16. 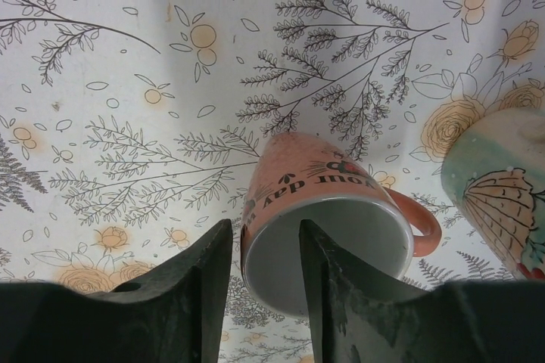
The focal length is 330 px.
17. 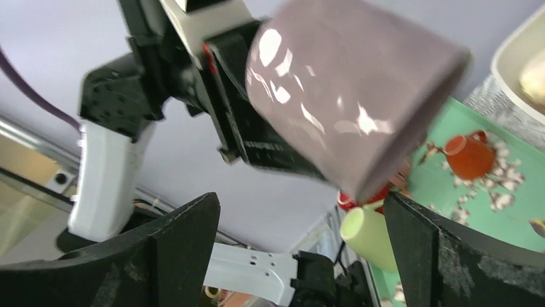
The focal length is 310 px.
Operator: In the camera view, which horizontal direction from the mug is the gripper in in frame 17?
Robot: left
